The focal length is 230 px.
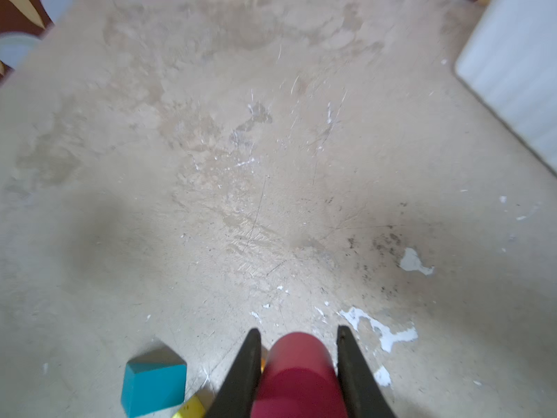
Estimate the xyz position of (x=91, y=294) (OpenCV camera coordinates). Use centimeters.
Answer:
(-18.7, 8.0, 25.2)

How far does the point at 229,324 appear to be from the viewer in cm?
22.6

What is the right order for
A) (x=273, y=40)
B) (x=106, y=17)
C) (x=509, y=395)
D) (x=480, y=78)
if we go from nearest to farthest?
(x=509, y=395) → (x=480, y=78) → (x=273, y=40) → (x=106, y=17)

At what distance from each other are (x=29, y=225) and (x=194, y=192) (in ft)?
0.622

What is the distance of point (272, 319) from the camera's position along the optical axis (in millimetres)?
222

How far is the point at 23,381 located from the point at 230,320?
202 mm

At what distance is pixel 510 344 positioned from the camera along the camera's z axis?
0.189 meters

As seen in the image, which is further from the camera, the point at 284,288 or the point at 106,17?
the point at 106,17

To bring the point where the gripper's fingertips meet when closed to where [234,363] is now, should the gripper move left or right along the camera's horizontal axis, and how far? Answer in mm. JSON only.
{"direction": "left", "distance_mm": 19}

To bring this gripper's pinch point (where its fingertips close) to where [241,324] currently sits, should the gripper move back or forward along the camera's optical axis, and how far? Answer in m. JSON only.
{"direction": "forward", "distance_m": 0.130}

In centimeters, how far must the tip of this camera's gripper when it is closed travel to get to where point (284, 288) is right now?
13.5

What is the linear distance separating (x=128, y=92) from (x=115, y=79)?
3.1 centimetres

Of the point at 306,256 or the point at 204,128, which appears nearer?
the point at 306,256

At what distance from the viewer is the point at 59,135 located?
311mm

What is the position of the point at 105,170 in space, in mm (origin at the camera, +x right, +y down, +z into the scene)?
(-200, -43, 289)

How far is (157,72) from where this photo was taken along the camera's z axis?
318 mm

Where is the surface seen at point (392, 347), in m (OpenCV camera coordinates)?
(0.102, 0.115, 0.202)

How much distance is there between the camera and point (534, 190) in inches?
8.54

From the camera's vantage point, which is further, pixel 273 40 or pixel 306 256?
pixel 273 40

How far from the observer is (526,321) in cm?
19.1

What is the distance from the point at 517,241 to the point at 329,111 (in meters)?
0.224

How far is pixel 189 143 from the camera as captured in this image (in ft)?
0.930

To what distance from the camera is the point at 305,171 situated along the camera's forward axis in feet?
0.837

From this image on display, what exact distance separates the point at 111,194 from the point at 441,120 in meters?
0.380

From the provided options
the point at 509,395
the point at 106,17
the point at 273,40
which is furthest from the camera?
the point at 106,17

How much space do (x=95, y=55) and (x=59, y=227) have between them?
0.225 metres

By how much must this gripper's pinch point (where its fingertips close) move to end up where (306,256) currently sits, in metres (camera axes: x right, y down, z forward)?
(0.023, -0.006, 0.138)
